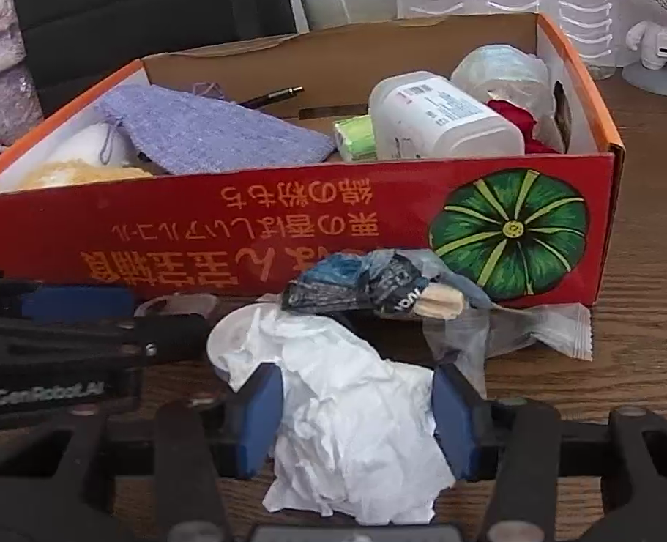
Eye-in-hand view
Camera-to-point at x=194, y=65 range?
41.0 centimeters
Estimate depth: the point at x=444, y=56.
36.3 centimeters
What's the range from the camera to the point at x=244, y=241?
21.9 centimeters
